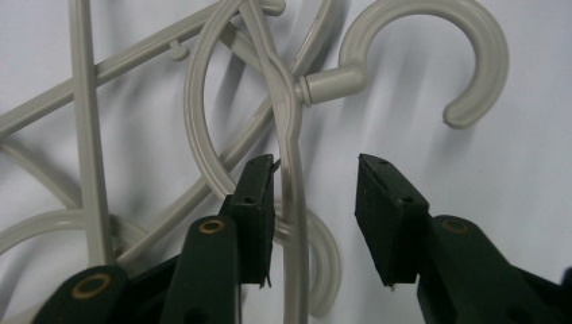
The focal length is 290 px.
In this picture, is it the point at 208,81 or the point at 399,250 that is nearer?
the point at 399,250

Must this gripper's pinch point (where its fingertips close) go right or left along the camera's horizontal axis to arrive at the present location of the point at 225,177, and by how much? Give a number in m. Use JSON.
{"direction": "left", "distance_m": 0.034}

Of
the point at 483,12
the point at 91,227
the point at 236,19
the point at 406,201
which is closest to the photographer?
the point at 406,201

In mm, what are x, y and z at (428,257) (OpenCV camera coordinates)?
(34, 23, 70)

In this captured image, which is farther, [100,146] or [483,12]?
[100,146]

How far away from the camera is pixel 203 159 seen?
0.128 meters

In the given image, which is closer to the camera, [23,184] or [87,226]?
[87,226]

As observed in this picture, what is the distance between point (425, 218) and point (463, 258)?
0.015 metres

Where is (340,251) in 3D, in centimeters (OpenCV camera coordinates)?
(2.7, 4.4, 14.3)

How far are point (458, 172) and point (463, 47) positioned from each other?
6.3cm

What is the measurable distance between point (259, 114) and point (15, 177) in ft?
0.490

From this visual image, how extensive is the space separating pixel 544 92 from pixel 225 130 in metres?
0.159

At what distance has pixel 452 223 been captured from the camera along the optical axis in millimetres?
71

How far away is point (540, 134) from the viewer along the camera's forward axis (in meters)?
0.139

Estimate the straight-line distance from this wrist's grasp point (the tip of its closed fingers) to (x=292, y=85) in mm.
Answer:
41

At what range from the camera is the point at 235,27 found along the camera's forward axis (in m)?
0.147

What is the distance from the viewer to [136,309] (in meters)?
0.060

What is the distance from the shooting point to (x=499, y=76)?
0.357ft

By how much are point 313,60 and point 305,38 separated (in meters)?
0.012

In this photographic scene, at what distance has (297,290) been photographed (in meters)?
0.120

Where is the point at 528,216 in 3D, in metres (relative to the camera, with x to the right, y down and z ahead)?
(0.113, 0.025, 0.135)

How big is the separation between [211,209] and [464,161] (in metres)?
0.128

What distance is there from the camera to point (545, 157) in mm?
137

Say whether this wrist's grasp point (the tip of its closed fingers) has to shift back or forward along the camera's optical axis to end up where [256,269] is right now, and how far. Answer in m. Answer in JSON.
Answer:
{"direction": "back", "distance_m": 0.035}

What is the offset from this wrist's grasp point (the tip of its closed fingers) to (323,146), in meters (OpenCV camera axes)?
(0.009, -0.015, 0.037)

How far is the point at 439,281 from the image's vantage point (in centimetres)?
6.4

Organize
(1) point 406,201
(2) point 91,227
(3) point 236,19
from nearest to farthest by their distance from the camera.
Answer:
(1) point 406,201 < (2) point 91,227 < (3) point 236,19
